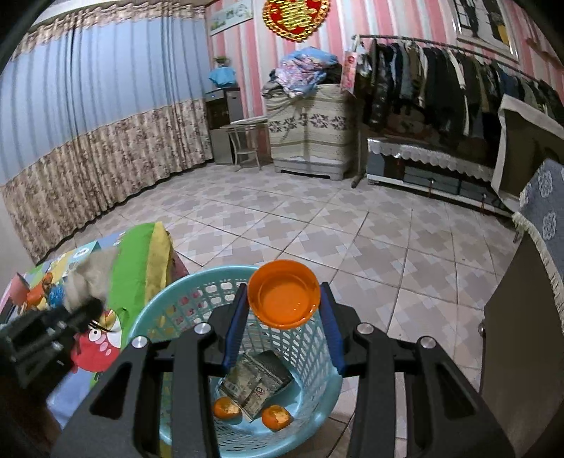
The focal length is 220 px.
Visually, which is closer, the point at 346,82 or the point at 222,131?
the point at 346,82

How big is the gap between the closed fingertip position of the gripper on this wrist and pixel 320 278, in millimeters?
842

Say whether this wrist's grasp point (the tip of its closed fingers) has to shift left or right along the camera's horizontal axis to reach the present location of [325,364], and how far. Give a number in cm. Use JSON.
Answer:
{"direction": "right", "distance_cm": 4.5}

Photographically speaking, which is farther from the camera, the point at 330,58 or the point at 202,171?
the point at 202,171

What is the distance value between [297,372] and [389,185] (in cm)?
181.2

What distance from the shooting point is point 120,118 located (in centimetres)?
166.6

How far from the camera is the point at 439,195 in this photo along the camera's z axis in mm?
1477

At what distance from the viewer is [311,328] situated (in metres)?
0.250

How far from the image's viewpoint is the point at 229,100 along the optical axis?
2.280 m

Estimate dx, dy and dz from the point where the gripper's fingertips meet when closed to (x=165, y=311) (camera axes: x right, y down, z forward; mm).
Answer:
(-162, 74, 123)

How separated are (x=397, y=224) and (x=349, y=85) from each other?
108.6 cm

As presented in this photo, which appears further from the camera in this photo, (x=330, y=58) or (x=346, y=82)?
(x=330, y=58)

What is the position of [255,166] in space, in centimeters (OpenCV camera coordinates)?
(-32.2, -75.1, 245.3)

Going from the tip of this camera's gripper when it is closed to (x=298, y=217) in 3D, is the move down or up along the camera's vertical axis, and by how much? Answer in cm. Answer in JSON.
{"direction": "up", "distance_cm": 12.3}

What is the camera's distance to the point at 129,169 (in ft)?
6.525

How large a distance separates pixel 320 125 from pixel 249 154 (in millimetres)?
1109

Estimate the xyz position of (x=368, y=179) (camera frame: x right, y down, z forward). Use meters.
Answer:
(0.749, -0.453, 1.771)

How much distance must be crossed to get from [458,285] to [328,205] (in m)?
1.009

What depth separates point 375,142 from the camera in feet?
5.118

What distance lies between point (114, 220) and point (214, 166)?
4.968 ft

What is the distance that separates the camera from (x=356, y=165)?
195.8cm

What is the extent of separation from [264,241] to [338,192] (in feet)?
2.602

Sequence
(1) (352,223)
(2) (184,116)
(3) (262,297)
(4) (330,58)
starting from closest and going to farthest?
1. (3) (262,297)
2. (1) (352,223)
3. (4) (330,58)
4. (2) (184,116)

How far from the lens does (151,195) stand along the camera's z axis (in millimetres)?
2105

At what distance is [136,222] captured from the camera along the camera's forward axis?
1577 mm

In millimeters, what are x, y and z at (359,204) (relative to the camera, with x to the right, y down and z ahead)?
(544, -190, 1482)

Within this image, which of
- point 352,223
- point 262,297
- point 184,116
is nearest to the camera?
point 262,297
